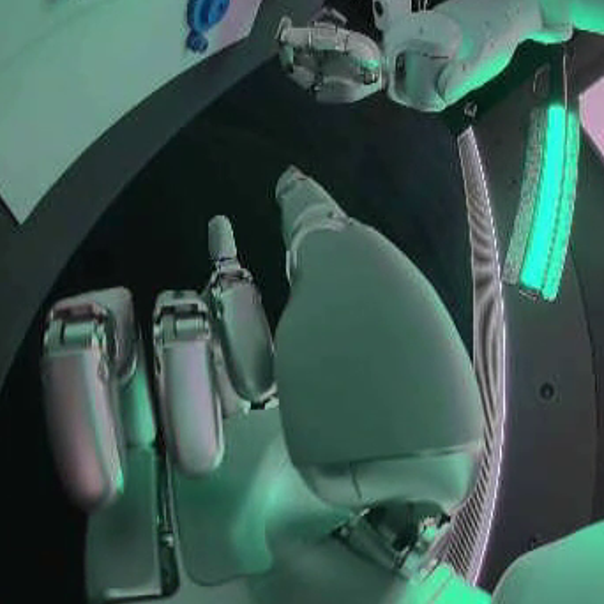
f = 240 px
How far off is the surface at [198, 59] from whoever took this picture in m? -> 0.222m
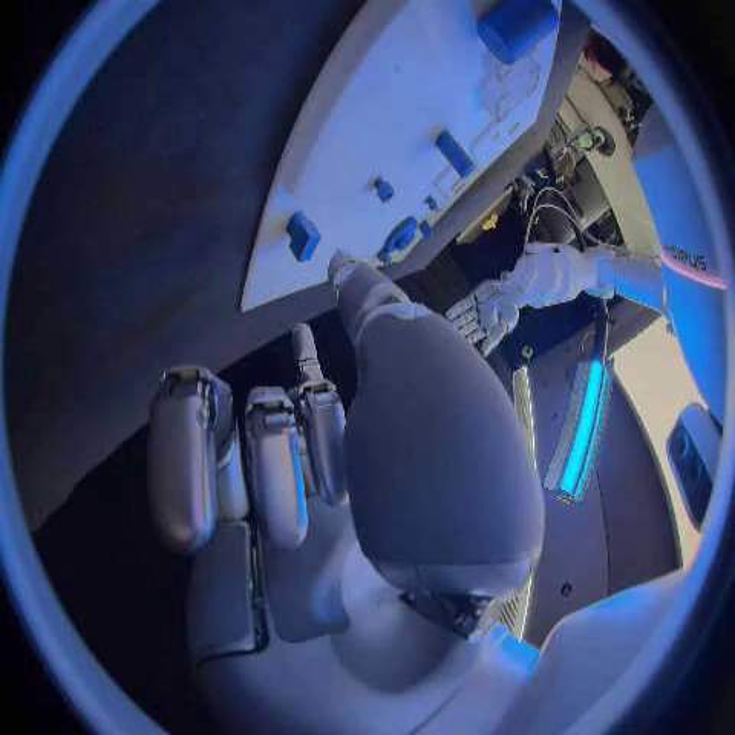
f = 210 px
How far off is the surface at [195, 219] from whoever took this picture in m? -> 0.083m
